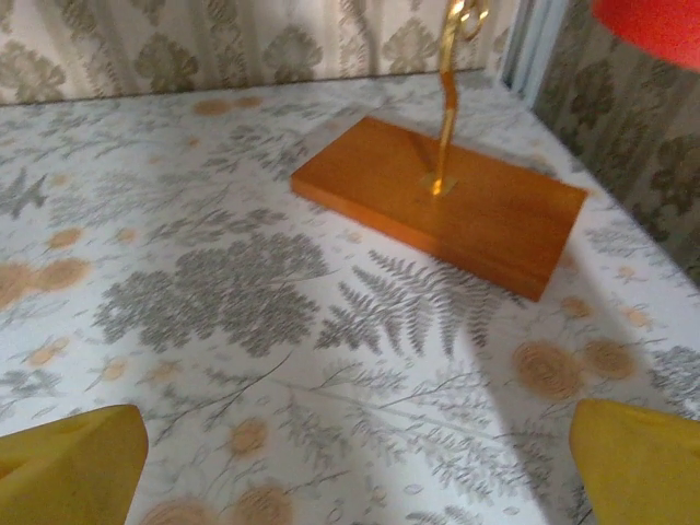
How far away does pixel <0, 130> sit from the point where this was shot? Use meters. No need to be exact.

0.42 m

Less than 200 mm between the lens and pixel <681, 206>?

no

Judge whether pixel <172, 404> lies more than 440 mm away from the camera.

no

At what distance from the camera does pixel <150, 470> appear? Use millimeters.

212 mm

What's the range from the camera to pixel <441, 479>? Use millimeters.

211 mm

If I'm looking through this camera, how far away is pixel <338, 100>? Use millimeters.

476 mm

